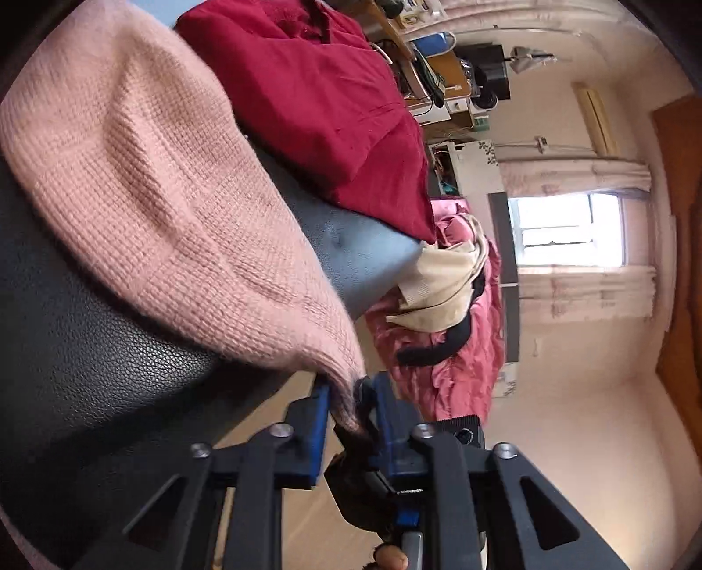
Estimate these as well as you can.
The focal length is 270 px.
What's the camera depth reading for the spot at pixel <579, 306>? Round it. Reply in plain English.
236 cm from the camera.
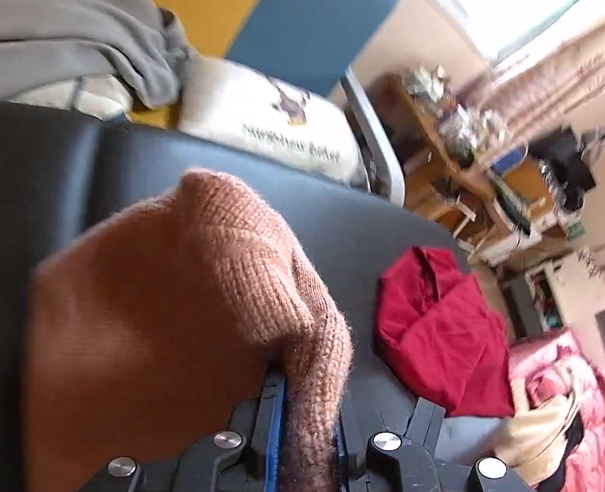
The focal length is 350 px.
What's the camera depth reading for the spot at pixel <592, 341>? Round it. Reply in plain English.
194 cm from the camera.
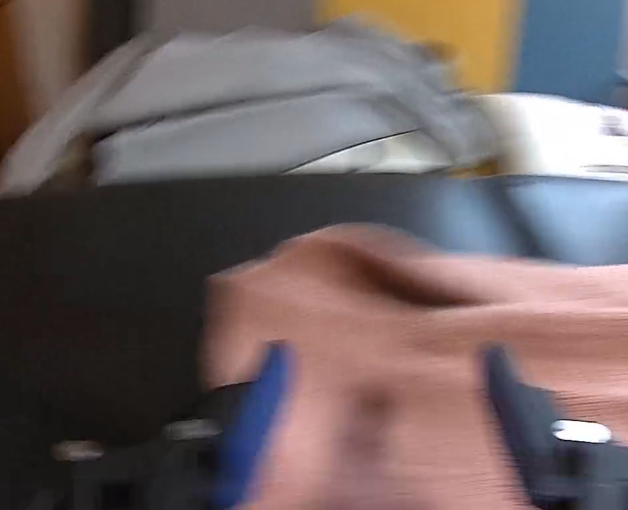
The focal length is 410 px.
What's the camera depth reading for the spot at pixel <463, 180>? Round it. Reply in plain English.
35 cm from the camera.
